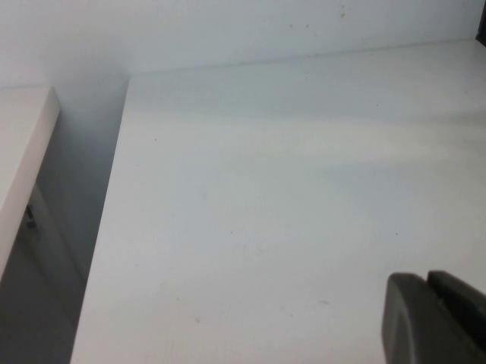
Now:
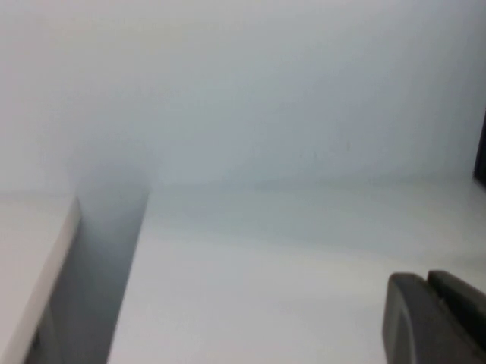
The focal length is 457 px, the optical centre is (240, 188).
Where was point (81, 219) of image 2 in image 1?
[60, 109]
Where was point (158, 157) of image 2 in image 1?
[133, 35]
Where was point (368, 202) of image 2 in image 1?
[364, 70]
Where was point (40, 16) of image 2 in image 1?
out of view
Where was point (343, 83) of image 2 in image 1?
out of view
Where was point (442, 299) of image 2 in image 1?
on the gripper
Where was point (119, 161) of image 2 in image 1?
[91, 43]
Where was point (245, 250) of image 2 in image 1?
[235, 130]
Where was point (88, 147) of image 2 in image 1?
[54, 29]
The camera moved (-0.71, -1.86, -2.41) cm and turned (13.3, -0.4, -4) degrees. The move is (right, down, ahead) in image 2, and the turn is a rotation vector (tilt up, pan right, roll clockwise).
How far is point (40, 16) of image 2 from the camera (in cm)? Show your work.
In image 1: out of view, so can't triangulate
Depth by eye ≈ 52.9 cm
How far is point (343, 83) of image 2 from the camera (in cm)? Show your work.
In image 1: out of view, so can't triangulate
Depth by eye ≈ 58.2 cm
